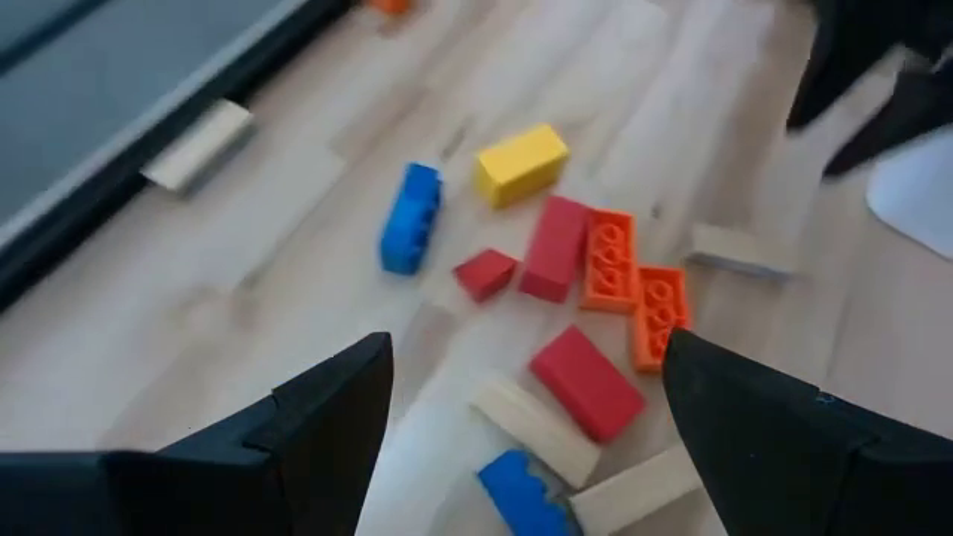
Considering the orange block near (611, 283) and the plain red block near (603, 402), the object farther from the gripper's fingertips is the orange block.
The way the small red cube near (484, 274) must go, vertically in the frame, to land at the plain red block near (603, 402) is down.
